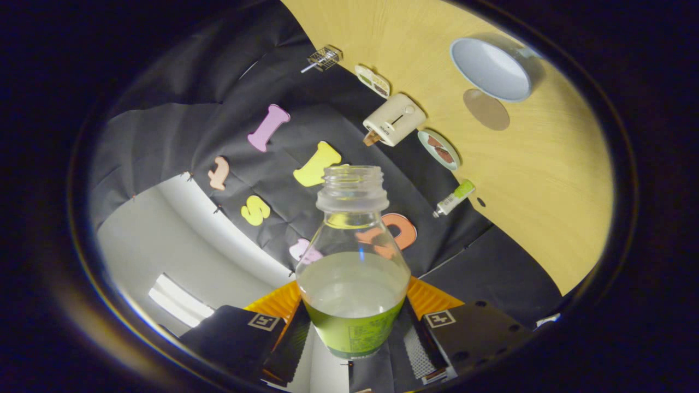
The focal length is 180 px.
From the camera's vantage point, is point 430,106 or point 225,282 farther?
point 225,282

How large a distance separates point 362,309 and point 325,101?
2.855 feet

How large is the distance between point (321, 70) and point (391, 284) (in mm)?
923

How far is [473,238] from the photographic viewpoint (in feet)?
2.871

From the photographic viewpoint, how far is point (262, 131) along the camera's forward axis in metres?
0.803

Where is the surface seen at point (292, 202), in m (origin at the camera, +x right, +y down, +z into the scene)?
(-0.347, 0.013, 0.955)

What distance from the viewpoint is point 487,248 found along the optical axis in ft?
2.479

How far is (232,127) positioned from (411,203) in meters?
1.172

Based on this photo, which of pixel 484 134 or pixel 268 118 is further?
pixel 268 118

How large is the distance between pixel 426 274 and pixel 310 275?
3.904 ft

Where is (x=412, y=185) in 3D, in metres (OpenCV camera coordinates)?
(0.284, -0.081, 0.835)

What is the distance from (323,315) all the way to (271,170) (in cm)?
97.4

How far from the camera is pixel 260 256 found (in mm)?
1261

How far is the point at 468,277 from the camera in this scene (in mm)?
761

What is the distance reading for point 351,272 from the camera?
0.268 feet

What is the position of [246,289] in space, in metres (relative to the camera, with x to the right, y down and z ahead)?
(-0.983, 0.929, 1.157)

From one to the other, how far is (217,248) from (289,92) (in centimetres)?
159.2

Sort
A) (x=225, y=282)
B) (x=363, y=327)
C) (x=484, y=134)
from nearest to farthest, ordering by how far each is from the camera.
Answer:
1. (x=363, y=327)
2. (x=484, y=134)
3. (x=225, y=282)

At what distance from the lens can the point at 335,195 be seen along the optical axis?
0.087 m

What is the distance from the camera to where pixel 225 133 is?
81.3 cm

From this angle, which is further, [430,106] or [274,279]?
[274,279]

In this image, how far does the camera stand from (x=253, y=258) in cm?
127.6

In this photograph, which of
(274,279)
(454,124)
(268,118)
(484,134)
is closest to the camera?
(484,134)
